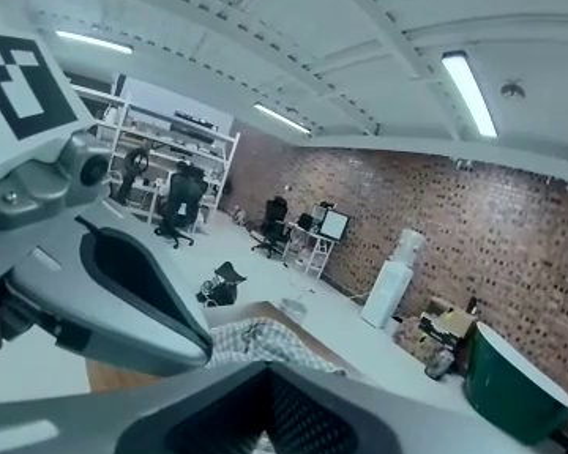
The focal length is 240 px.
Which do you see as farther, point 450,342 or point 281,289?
point 281,289

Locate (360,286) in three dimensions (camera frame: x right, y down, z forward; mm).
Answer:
(1126, 856, 3388)

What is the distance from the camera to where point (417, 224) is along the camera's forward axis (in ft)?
9.90

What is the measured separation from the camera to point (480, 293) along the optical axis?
223.9 cm

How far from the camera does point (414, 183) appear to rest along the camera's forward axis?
3176mm

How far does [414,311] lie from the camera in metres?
2.74

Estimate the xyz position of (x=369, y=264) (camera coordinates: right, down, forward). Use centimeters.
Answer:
(125.0, 52.7, 337.6)

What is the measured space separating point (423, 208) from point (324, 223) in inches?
56.40

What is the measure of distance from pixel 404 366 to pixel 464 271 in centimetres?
132.8

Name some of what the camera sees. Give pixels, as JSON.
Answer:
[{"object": "pillowcase", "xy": [257, 346]}]

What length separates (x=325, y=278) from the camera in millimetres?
3867

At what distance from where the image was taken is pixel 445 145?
115.62 inches

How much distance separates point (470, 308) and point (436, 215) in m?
1.22

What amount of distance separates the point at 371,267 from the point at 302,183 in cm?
226.6

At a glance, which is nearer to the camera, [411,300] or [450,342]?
[450,342]

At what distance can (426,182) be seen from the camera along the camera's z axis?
3048 mm

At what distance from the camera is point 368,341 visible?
7.646 feet
